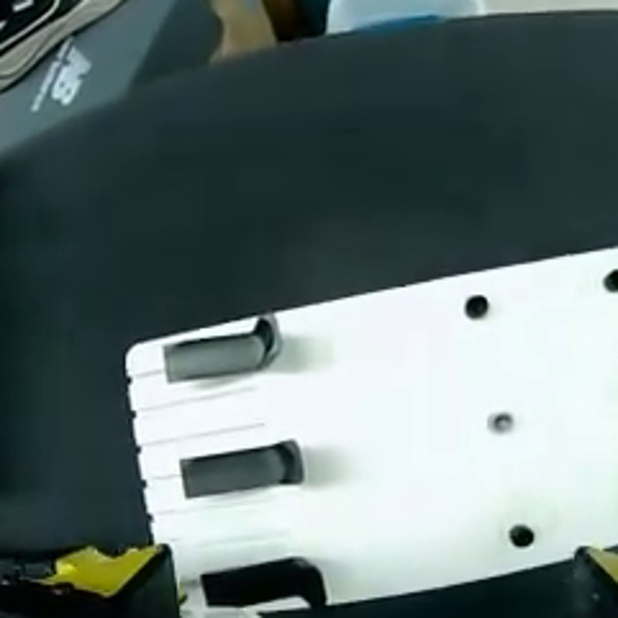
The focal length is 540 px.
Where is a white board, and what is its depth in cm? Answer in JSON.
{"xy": [452, 432], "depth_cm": 27.5}
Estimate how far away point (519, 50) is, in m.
0.311
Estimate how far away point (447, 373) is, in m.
0.279
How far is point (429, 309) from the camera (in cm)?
28.4
